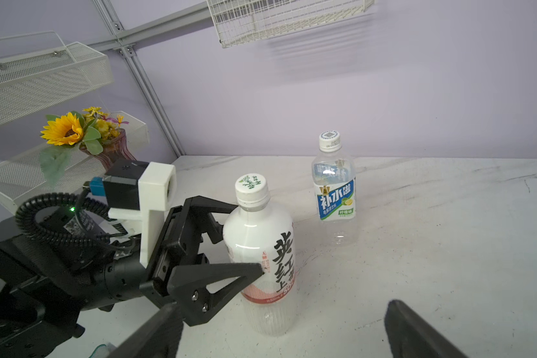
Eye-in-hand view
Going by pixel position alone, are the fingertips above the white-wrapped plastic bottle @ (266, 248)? No.
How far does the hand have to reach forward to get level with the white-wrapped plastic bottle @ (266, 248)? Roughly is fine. The forward distance from the fingertips along the approach axis to the white-wrapped plastic bottle @ (266, 248) is 10cm.
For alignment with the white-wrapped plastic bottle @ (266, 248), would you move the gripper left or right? Relative to the end effector, the white-wrapped plastic bottle @ (266, 248) falls on the left.
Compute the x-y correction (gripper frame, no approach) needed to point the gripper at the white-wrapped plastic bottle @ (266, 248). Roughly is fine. The sideways and vertical offset from the gripper's axis to the white-wrapped plastic bottle @ (266, 248) is 2cm to the left and 5cm down.
